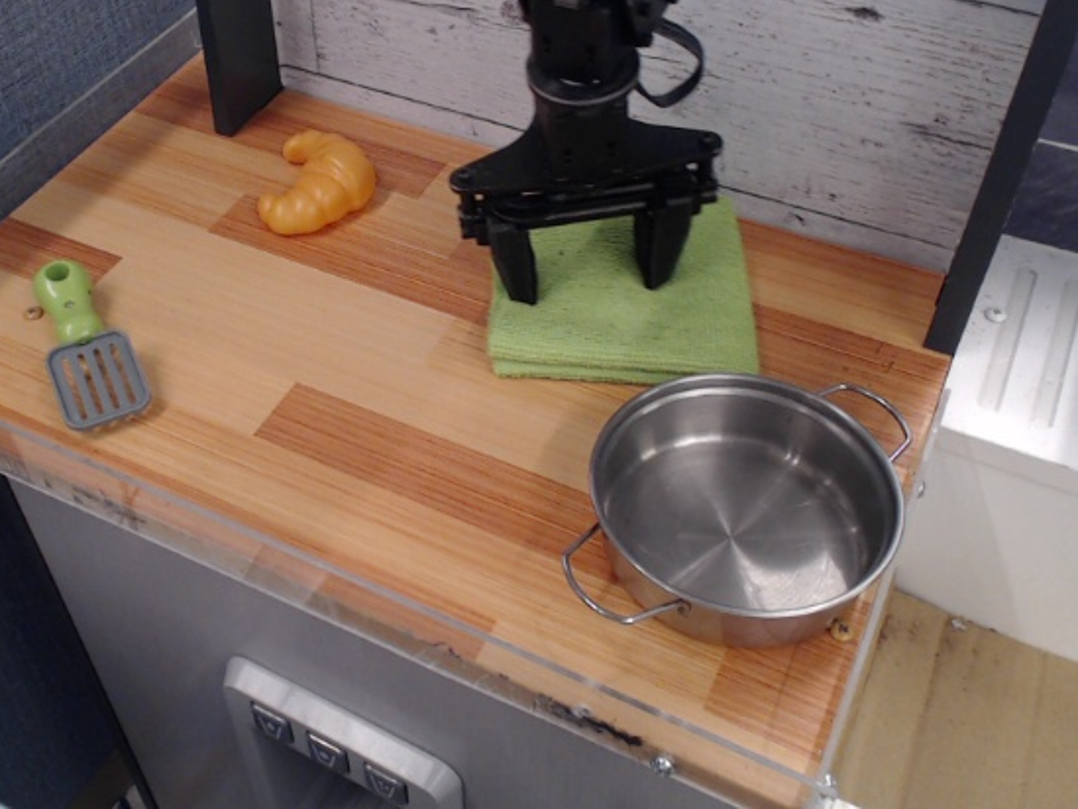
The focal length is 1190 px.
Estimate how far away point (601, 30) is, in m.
0.391
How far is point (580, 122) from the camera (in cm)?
42.4
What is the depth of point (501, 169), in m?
0.454
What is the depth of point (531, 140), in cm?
46.4
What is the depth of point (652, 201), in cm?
46.3
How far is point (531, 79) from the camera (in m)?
0.415
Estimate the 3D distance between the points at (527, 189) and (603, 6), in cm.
8.3
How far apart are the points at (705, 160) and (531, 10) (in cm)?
9.8
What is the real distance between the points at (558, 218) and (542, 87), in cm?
6.8
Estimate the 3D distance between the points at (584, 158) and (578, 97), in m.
0.035
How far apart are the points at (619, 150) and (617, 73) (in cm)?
3.3
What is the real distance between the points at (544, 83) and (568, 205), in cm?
6.4
